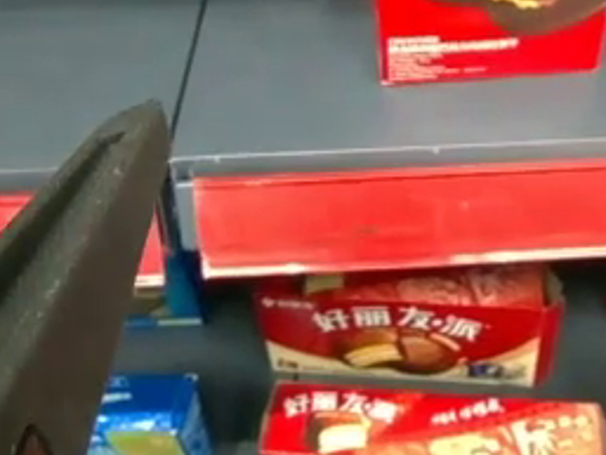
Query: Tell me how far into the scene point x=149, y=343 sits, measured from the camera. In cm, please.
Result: Its depth is about 70.1 centimeters.
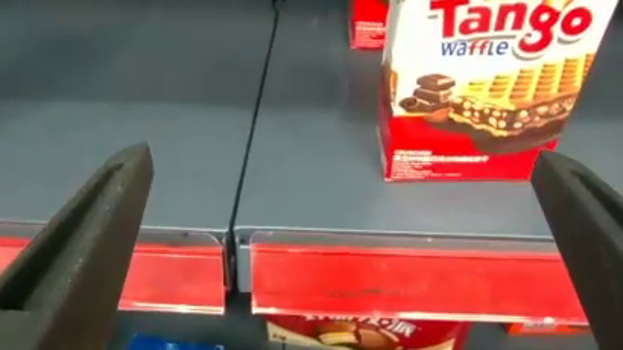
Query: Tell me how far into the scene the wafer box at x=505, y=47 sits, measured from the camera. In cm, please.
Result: Its depth is about 24.0 centimeters.
